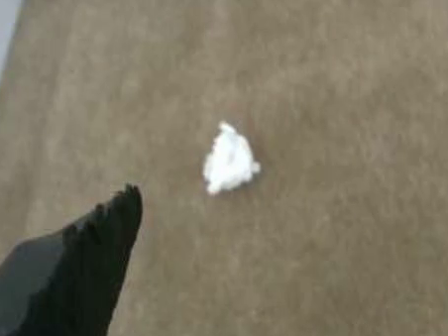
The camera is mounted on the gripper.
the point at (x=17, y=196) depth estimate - 70.7 cm
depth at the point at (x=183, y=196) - 61.2 cm
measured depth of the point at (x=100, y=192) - 65.4 cm
